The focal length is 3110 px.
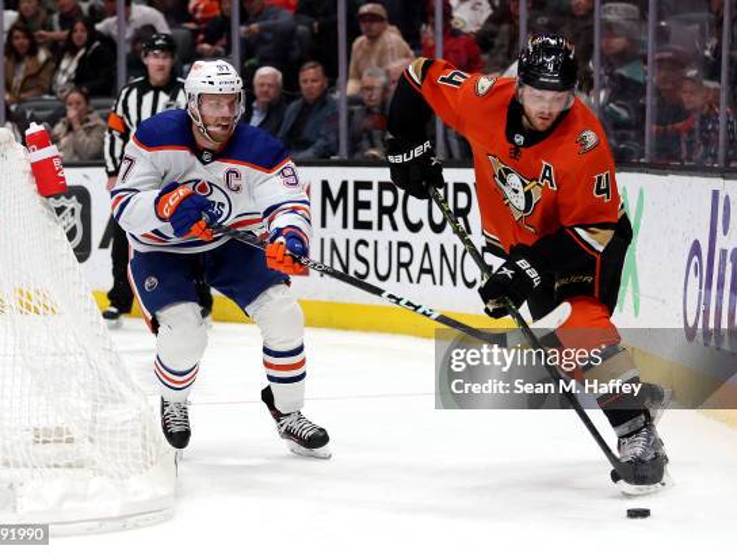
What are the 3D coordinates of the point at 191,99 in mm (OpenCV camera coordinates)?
(-459, -459, 8077)

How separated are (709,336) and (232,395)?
1933 millimetres

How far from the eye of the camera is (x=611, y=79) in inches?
483

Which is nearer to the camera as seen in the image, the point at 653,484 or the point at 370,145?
the point at 653,484

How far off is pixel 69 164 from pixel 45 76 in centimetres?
71

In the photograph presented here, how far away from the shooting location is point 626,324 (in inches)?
432

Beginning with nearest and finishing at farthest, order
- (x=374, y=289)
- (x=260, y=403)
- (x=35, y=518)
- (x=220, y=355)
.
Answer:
(x=35, y=518), (x=374, y=289), (x=260, y=403), (x=220, y=355)

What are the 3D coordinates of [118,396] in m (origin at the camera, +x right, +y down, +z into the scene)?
(-0.59, 0.29, 7.40)

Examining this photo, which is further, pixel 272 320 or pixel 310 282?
pixel 310 282

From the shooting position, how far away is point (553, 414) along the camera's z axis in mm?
9884

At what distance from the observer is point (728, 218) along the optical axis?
9.51 metres

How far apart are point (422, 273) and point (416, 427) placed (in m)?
3.97

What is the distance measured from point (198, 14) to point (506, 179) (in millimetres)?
7761

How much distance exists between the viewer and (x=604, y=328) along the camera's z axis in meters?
7.67

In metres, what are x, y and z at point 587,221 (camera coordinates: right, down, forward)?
(0.54, -0.13, 7.65)

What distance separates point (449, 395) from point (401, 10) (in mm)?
4128

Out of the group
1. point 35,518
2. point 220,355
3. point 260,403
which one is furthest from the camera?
point 220,355

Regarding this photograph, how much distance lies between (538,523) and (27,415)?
125 cm

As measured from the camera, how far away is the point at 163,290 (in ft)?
26.8

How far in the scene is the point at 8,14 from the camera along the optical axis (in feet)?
51.8

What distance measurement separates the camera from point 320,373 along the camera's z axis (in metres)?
11.6

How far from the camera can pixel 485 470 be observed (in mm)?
8251

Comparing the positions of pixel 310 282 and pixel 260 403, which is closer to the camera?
pixel 260 403
